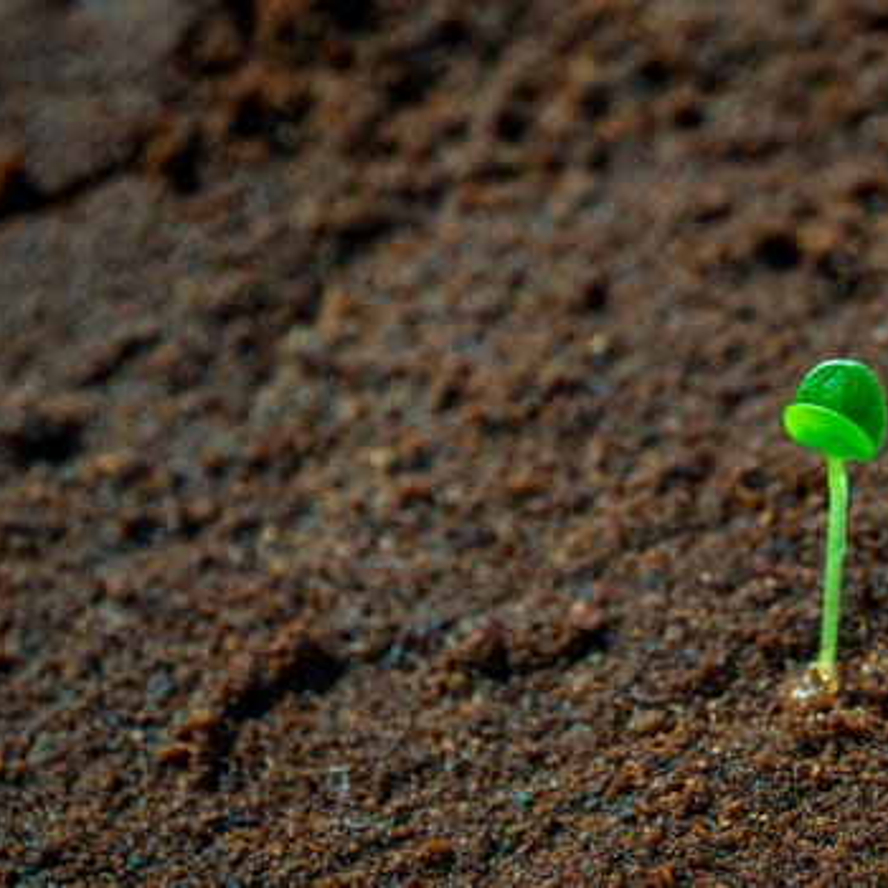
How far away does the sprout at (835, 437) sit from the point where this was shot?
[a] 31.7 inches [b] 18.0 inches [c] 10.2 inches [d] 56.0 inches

[c] 10.2 inches

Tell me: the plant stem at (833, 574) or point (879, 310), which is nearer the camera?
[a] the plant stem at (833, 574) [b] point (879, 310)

[a] the plant stem at (833, 574)

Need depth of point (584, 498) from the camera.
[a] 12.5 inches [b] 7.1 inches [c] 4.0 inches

[a] 12.5 inches

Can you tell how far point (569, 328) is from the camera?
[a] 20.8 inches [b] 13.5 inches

[b] 13.5 inches

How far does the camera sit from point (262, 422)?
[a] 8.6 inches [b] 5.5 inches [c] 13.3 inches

[c] 13.3 inches

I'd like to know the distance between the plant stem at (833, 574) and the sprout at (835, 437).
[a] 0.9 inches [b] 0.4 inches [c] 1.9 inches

[a] 0.9 inches

